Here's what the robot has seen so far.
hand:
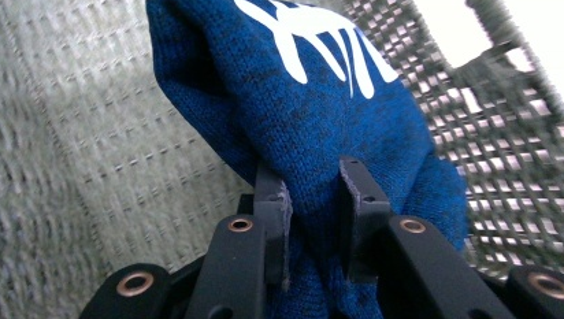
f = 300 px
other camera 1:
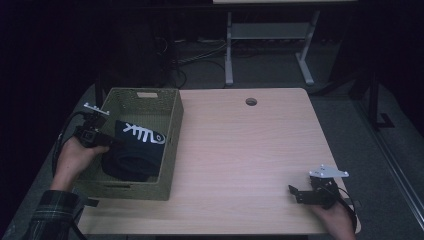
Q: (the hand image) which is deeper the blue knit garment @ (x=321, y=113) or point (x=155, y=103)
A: point (x=155, y=103)
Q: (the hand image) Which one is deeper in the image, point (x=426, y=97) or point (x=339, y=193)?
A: point (x=426, y=97)
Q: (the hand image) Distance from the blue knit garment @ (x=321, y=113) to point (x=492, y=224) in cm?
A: approx. 19 centimetres
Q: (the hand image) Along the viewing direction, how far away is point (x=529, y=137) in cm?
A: approx. 16 centimetres
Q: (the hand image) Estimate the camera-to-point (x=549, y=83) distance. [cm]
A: approx. 15 centimetres
